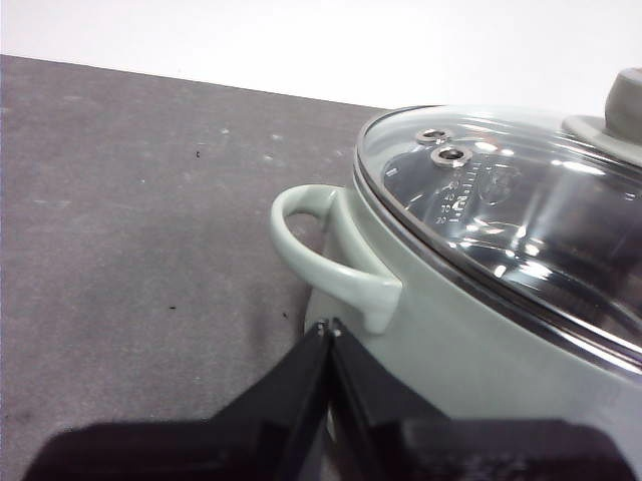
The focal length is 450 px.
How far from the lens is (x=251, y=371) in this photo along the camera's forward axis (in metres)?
0.265

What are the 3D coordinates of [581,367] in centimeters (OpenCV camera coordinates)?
(7.6, 3.8, 13.8)

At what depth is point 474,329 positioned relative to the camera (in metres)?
0.154

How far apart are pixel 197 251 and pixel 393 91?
56.8 cm

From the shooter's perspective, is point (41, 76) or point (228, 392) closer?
point (228, 392)

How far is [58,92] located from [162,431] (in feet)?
2.049

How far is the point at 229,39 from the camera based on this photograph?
70.3 cm

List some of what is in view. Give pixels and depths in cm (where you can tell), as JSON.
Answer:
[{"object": "grey-green steamer", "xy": [471, 351], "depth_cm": 15.8}, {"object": "glass lid", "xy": [522, 210]}]

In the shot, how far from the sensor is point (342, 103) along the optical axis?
774 millimetres

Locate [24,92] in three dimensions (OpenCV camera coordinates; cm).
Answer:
(-36.0, -17.6, 54.1)

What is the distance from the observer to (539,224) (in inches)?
11.92

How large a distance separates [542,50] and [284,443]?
903 millimetres

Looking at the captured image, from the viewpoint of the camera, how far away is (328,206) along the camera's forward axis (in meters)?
0.218

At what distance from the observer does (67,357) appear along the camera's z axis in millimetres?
249

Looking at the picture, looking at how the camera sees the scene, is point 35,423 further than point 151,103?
No

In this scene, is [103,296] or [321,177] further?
[321,177]

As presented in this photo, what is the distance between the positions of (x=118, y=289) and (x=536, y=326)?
10.10 inches

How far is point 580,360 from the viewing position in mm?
137
